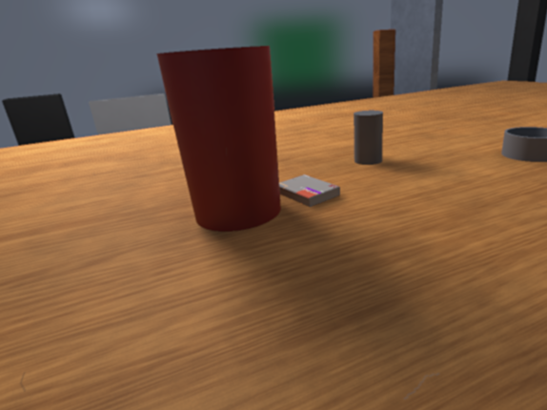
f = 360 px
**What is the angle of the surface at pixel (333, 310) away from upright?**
around 90°

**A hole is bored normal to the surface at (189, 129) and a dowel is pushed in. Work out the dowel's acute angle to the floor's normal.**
around 88°

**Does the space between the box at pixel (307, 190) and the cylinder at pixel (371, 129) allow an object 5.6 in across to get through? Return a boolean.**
false

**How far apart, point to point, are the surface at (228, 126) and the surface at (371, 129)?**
around 8.1 in

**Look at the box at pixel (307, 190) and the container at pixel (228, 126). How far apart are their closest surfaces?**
around 0.4 in

